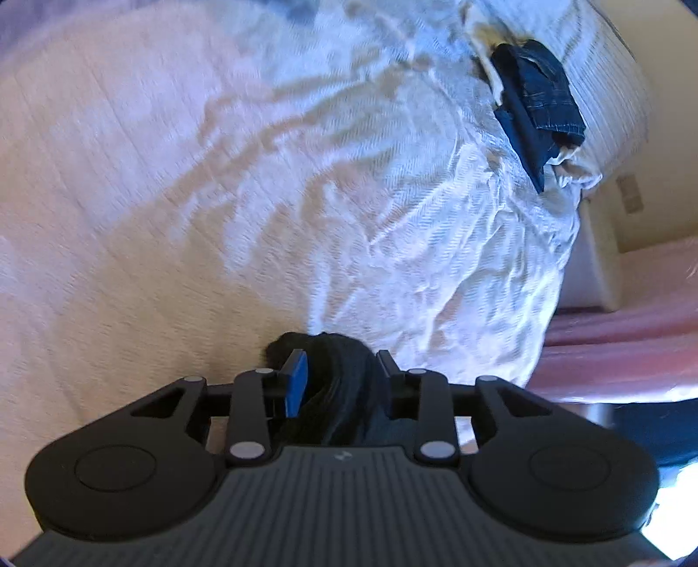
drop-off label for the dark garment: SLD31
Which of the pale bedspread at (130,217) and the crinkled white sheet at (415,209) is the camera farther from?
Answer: It would be the crinkled white sheet.
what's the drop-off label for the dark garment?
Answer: the drop-off label is SLD31.
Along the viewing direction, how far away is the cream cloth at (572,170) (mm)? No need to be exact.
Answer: 570 mm.
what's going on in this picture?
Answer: a black gripper is over a bed with a wrinkled pale cover, with a bunched dark cloth right by its jaws and some folded dark clothing further off near the pillow end.
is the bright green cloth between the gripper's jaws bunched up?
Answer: it's bunched up, but it's black, not green
